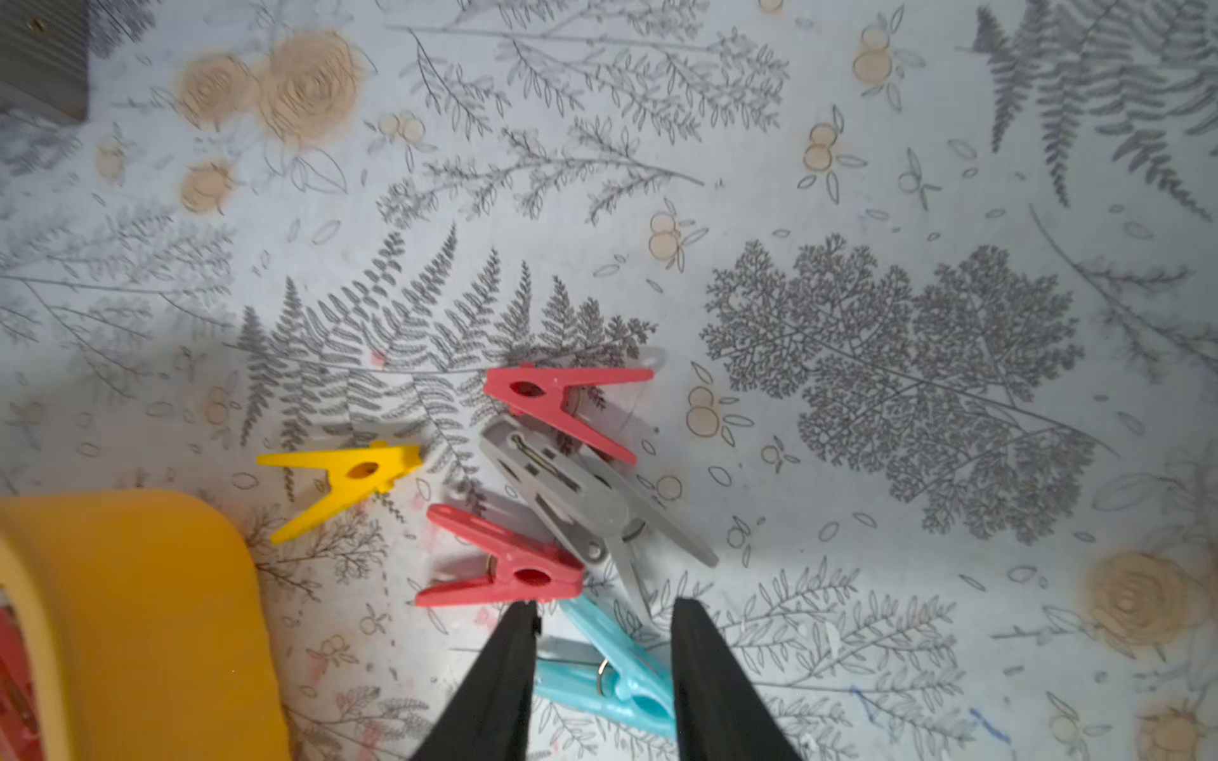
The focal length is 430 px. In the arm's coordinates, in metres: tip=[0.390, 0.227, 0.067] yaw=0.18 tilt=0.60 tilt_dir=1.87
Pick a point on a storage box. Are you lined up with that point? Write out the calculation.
Storage box: at (131, 593)
Where the gripper would land if lowered straight down: (615, 567)
Offset right in the image ~ -0.125 m
Offset up in the image ~ -0.001 m
Image right, in the arm's axes = (cos(yaw), sin(yaw)) = (cos(0.18), sin(0.18)) = (0.984, 0.179)
Image up, in the arm's axes = (-sin(yaw), cos(yaw)) = (-0.179, 0.984)
Move = offset right * image right + offset up * image up = -0.125 * (0.984, 0.179) + (-0.001) * (-0.179, 0.984) = (-0.123, -0.023) m
Target = tip + move = (0.390, 0.227) + (-0.123, -0.023) = (0.267, 0.204) m
Length of the move = sqrt((-0.123)**2 + (-0.023)**2) = 0.125 m
Lined up (within 0.02 m)? 0.125 >= 0.02, so no
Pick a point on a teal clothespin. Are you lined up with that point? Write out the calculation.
Teal clothespin: at (620, 673)
Where the gripper would land if lowered straight down: (615, 567)
Offset right in the image ~ 0.002 m
Offset up in the image ~ -0.029 m
Image right, in the arm's axes = (cos(yaw), sin(yaw)) = (cos(0.18), sin(0.18)) = (0.984, 0.179)
Image up, in the arm's axes = (-sin(yaw), cos(yaw)) = (-0.179, 0.984)
Move = offset right * image right + offset up * image up = 0.002 * (0.984, 0.179) + (-0.029) * (-0.179, 0.984) = (0.007, -0.028) m
Target = tip + move = (0.390, 0.227) + (0.007, -0.028) = (0.397, 0.199) m
Length of the move = sqrt(0.007**2 + (-0.028)**2) = 0.029 m
Lined up (within 0.02 m)? 0.029 >= 0.02, so no
